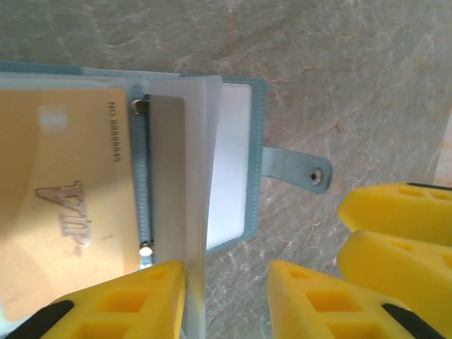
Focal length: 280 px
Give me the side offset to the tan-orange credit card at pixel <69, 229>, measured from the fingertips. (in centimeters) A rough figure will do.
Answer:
Probably 6 cm to the left.
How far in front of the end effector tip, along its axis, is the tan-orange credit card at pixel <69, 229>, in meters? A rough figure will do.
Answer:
0.02 m ahead.
